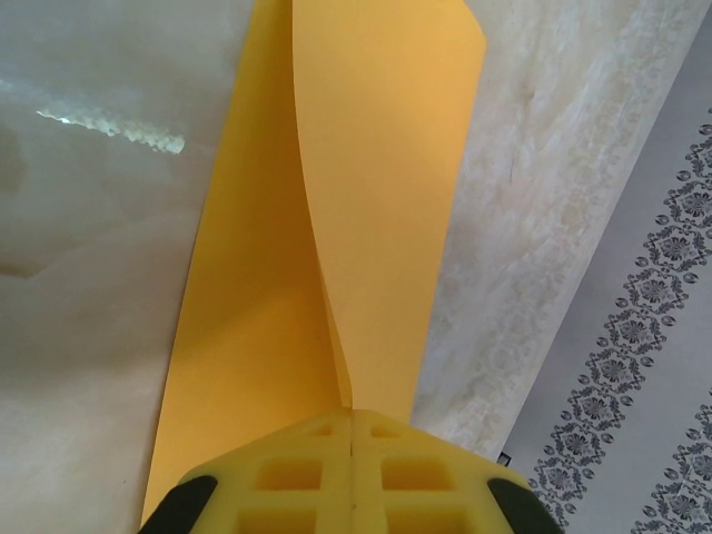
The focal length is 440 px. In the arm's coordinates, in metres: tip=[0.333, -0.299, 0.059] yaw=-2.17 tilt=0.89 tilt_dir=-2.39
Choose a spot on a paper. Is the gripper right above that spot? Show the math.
Paper: pixel (309, 292)
Where the gripper would land: (234, 343)
Error right in the picture ≈ 0.026 m
Error up in the picture ≈ 0.002 m
Picture right, in the arm's axes = (cos(yaw), sin(yaw)) = (cos(-2.17), sin(-2.17)) = (-0.564, -0.826)
Picture up, in the arm's axes = (-sin(yaw), cos(yaw)) = (0.826, -0.564)
Move = error right · picture right + error up · picture up = 0.026 · (-0.564, -0.826) + 0.002 · (0.826, -0.564) = (-0.013, -0.023) m
New position = tip + move = (0.333, -0.299) + (-0.013, -0.023) = (0.320, -0.322) m
Distance to move = √((-0.013)² + (-0.023)²) = 0.026 m
Lined up (within 0.02 m)? 0.026 ≥ 0.02, so no
